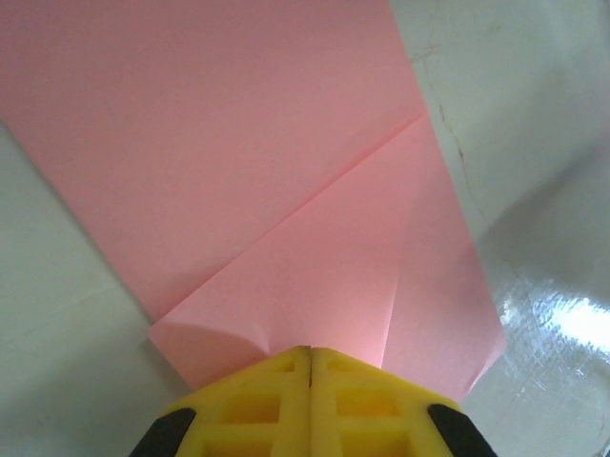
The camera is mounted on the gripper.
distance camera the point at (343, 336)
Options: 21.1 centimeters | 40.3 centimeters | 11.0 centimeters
11.0 centimeters
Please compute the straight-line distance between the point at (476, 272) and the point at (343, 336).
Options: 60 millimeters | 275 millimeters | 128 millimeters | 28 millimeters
60 millimeters
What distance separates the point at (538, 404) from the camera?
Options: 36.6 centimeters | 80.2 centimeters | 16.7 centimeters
16.7 centimeters
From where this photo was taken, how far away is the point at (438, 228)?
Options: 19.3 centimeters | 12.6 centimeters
12.6 centimeters
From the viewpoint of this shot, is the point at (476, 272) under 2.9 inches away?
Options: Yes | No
No
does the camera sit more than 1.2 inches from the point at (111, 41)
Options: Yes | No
Yes
